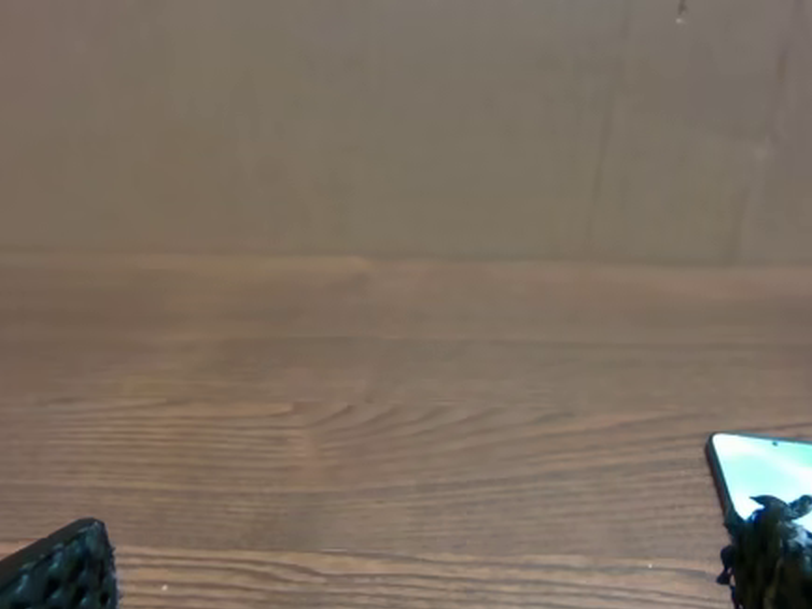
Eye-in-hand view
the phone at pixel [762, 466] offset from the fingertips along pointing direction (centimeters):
21
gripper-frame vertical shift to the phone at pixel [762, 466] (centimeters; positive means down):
14
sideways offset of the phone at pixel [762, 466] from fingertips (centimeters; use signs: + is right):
20
